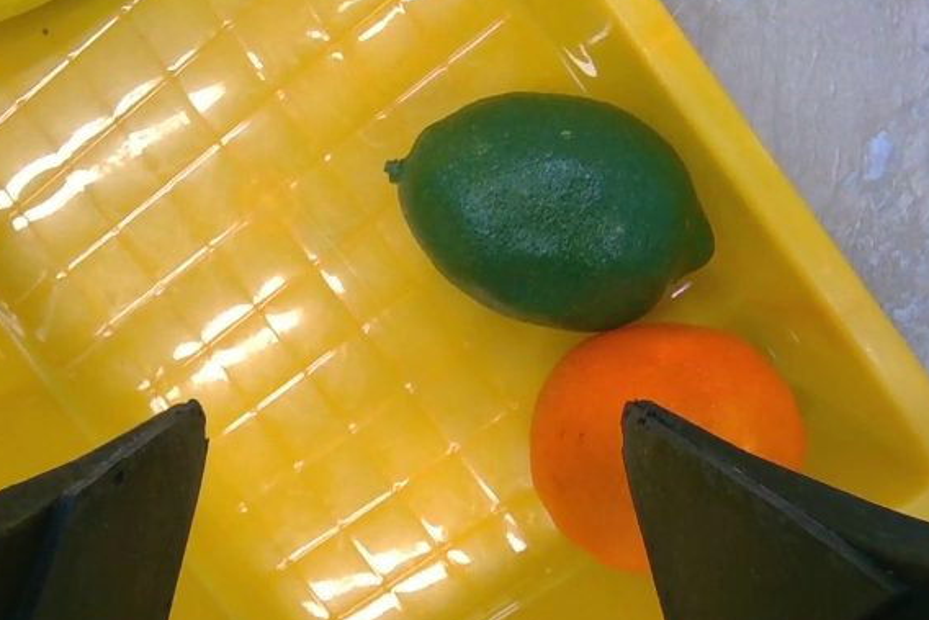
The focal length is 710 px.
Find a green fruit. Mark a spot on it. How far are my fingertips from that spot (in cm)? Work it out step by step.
Where the fingertips would meet: pixel (412, 438), depth ≈ 14.8 cm
Green fruit: pixel (550, 208), depth ≈ 18.0 cm
Forward = object depth - fingertip depth = 18.0 - 14.8 = 3.2 cm
Right of the fingertips ≈ 3.4 cm
Down from the fingertips ≈ -5.2 cm
Distance = sqrt(forward^2 + right^2 + down^2) = sqrt(3.2^2 + 3.4^2 + (-5.2)^2) = 7.0 cm
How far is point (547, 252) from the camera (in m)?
0.183
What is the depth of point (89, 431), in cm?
26.3
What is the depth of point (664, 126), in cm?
18.5
